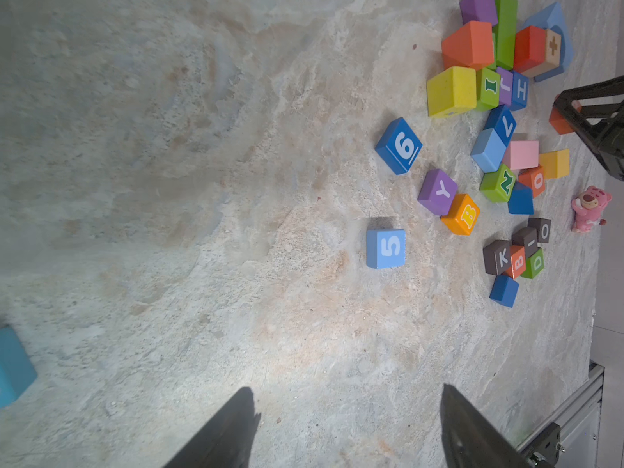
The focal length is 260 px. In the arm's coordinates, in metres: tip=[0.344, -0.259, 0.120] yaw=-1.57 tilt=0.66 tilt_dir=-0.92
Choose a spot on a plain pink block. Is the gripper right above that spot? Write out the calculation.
Plain pink block: at (522, 154)
Going straight down, the gripper lands at: (272, 311)
Gap right in the image ≈ 0.277 m
Gap up in the image ≈ 0.128 m
Image right, in the arm's axes = (cos(yaw), sin(yaw)) = (cos(-1.57), sin(-1.57)) = (0.001, -1.000)
Image up, in the arm's axes = (-sin(yaw), cos(yaw)) = (1.000, 0.001)
Move = gap right × image right + gap up × image up = 0.277 × (0.001, -1.000) + 0.128 × (1.000, 0.001) = (0.128, -0.277) m
Target = tip + move = (0.344, -0.259) + (0.128, -0.277) = (0.472, -0.536) m
Distance to move = √(0.128² + (-0.277)²) = 0.305 m
Lined up (within 0.02 m)? 0.305 ≥ 0.02, so no
